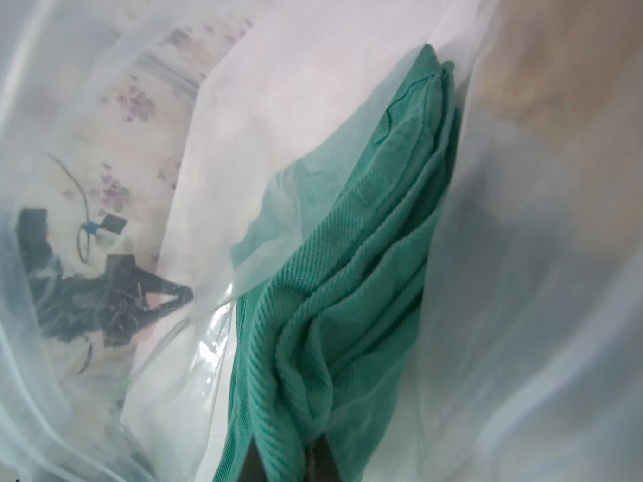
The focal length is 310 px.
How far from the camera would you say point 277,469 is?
0.223ft

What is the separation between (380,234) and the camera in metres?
0.141

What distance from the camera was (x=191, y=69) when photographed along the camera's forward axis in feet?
2.167

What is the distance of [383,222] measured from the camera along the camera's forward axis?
0.479 feet

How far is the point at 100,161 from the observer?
0.650 metres

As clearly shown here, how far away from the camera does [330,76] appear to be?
32.4cm

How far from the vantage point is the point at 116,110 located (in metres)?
0.638

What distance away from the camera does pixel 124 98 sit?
0.638m

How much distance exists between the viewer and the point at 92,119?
619 millimetres
